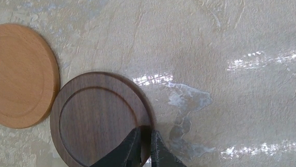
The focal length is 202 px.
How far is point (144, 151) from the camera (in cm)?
15.2
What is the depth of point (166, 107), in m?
0.151
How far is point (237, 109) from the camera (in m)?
0.140
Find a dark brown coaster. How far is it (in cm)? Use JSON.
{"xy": [99, 120], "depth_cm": 15.9}
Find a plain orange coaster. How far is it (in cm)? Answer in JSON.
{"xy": [17, 76], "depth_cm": 17.2}
